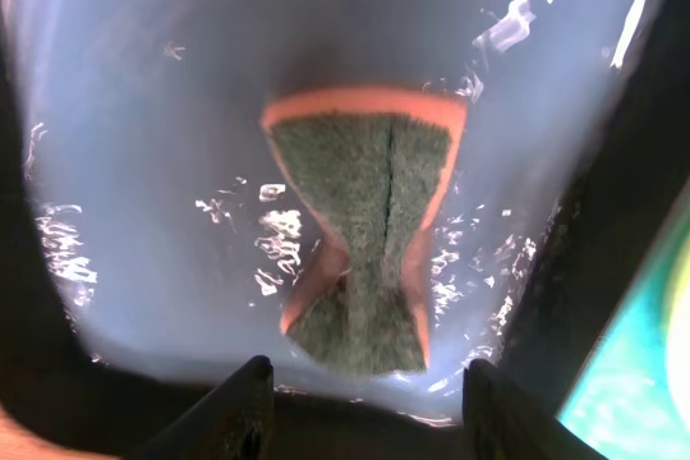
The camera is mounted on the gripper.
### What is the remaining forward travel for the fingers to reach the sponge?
0.031 metres

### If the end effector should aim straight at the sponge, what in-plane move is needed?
Left by 0.001 metres / up by 0.047 metres

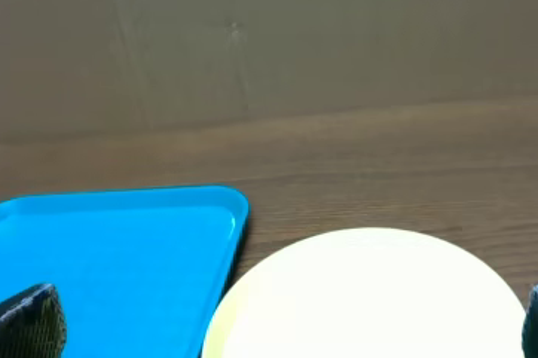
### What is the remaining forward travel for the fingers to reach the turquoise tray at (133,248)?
0.274 metres

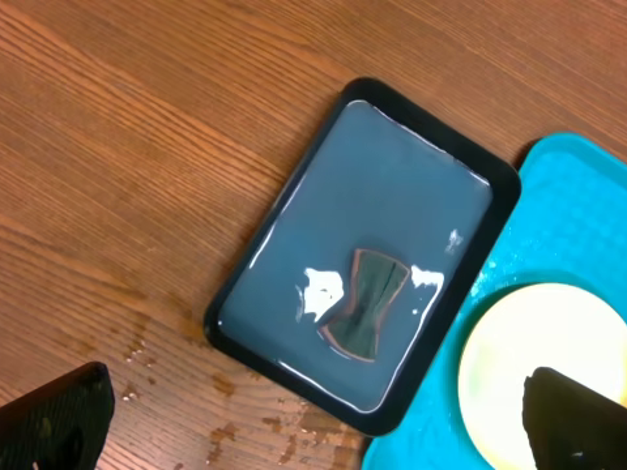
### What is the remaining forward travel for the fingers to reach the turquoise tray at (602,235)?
0.317 metres

